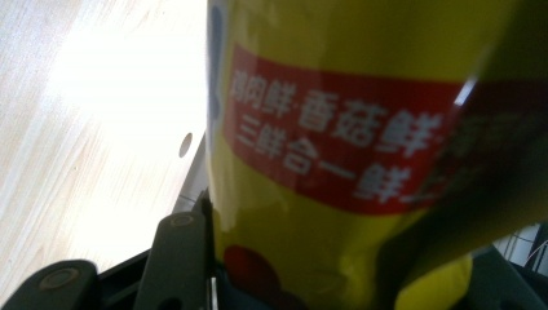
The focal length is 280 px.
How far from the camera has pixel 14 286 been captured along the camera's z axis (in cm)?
23.0

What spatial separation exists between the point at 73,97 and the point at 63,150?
1.77 inches

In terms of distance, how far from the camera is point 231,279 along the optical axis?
70 mm

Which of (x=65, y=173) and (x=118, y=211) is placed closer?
(x=65, y=173)

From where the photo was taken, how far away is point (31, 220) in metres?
0.222

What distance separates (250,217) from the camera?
6.2 cm

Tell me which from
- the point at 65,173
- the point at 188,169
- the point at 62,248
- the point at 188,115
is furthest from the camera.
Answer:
the point at 188,169

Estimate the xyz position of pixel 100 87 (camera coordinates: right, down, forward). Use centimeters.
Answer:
(-15.1, -5.9, 24.3)

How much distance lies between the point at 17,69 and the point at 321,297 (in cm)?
21.2

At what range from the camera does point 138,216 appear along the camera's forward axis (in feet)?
1.411

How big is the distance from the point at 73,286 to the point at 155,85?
1.034 ft

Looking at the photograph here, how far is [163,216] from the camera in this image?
1.800 feet

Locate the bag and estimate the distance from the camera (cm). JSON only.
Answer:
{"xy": [362, 129], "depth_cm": 4.8}

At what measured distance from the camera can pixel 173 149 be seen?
1.556 ft

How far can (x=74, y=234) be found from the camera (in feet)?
0.927

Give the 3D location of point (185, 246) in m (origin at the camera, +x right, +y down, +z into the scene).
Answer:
(-0.023, 0.024, 0.072)

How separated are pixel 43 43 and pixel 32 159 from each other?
0.083 meters

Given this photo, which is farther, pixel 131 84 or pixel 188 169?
pixel 188 169
